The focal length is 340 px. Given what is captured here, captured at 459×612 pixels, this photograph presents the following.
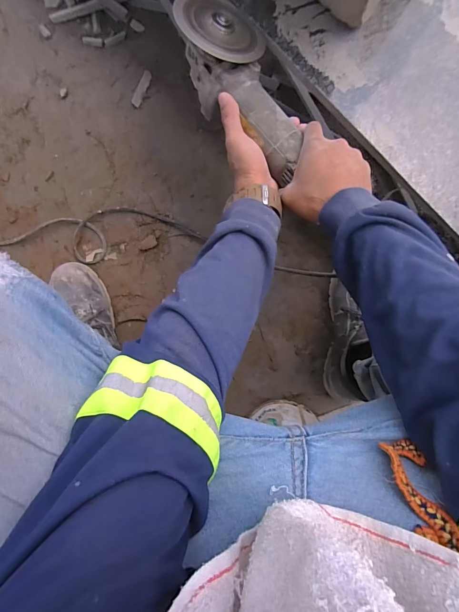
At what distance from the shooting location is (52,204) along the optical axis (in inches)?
26.48

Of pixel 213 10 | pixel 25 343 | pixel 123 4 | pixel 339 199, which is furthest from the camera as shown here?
pixel 123 4

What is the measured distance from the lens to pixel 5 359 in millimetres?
209

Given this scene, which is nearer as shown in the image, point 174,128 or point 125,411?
point 125,411

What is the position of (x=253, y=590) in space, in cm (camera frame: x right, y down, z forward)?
(1.2, 14.2, 16.7)

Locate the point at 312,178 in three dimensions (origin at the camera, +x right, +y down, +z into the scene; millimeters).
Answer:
(86, -132, 348)

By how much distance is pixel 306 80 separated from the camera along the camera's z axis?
39.7cm

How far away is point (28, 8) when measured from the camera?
641 millimetres

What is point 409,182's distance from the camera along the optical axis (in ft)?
1.313

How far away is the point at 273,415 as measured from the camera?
1.925ft

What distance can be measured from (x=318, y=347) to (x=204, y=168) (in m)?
0.421

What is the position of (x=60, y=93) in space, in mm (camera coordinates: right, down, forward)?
(-329, -412, 650)

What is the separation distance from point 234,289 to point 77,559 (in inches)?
8.92

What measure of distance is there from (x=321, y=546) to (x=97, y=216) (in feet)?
2.186

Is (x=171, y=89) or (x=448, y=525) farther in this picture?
(x=171, y=89)

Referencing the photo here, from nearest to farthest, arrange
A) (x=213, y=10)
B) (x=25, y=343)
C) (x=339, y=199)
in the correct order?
1. (x=25, y=343)
2. (x=339, y=199)
3. (x=213, y=10)

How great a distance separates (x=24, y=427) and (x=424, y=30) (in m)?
0.560

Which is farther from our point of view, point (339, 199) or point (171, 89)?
point (171, 89)

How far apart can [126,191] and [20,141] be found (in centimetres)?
23.1

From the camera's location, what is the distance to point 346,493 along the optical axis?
261mm

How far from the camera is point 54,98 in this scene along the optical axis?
25.74 inches

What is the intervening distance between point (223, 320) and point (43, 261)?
528mm

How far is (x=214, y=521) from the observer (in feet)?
0.842
